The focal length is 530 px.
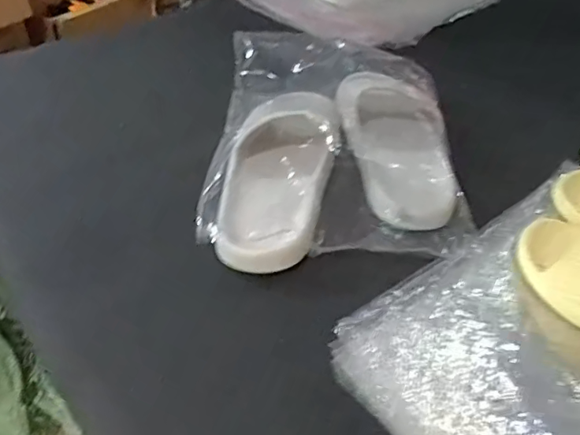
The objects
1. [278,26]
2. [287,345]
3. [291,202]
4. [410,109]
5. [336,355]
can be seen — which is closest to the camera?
[336,355]

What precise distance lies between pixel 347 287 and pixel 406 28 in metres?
0.587

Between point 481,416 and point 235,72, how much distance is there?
1.634 ft

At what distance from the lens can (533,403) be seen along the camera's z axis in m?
0.381

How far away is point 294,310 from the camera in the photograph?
45.9cm

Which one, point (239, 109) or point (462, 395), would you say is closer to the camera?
point (462, 395)

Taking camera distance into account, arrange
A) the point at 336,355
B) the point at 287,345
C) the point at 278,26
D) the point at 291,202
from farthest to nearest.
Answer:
1. the point at 278,26
2. the point at 291,202
3. the point at 287,345
4. the point at 336,355

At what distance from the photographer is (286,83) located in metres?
0.710

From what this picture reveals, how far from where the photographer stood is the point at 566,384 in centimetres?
39.5

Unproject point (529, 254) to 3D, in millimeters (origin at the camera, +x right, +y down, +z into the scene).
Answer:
(215, 33, 473)

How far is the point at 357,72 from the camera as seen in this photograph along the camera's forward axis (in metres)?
0.695

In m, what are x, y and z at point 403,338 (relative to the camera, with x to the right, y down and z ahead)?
(0.086, 0.092, 0.400)

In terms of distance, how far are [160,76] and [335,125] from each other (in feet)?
0.885

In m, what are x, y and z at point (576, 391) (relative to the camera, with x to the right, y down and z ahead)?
(0.213, 0.129, 0.391)

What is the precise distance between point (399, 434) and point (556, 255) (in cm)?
23.0

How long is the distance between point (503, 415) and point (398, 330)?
0.302 ft

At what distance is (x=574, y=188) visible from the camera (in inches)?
20.61

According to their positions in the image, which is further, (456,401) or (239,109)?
(239,109)

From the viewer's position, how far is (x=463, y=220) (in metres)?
0.503

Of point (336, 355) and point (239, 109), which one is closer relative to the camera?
point (336, 355)

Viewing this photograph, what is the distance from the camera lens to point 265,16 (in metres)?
1.013

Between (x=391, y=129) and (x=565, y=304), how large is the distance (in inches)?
11.52

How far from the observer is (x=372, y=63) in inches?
26.60
